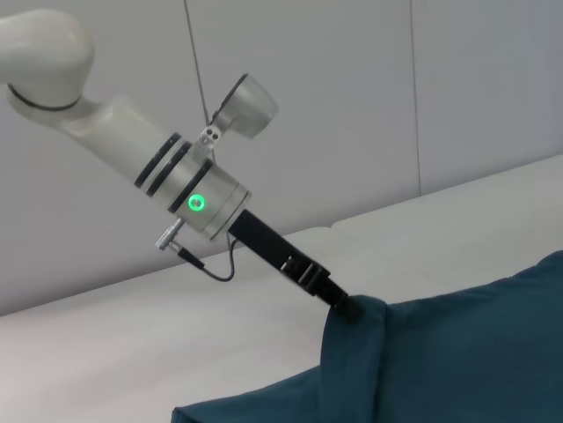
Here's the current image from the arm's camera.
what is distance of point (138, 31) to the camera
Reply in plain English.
72.5 cm, roughly.

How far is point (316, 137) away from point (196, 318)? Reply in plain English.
Around 37.2 cm, point to point.

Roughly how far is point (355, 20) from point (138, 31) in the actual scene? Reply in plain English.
Approximately 33.8 cm.

